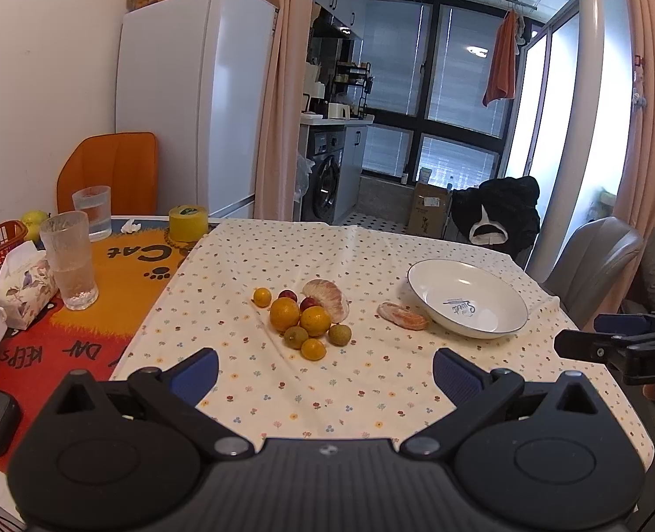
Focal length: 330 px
1. The spot at (178, 81) — depth? (in metres) Return JSON.
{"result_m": 0.91}
2. closer to camera: the spot at (483, 211) or the spot at (380, 65)? Return JSON.
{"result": "spot at (483, 211)"}
3. What is the depth value of the spot at (78, 401)? (in metres) Return JSON.
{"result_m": 0.07}
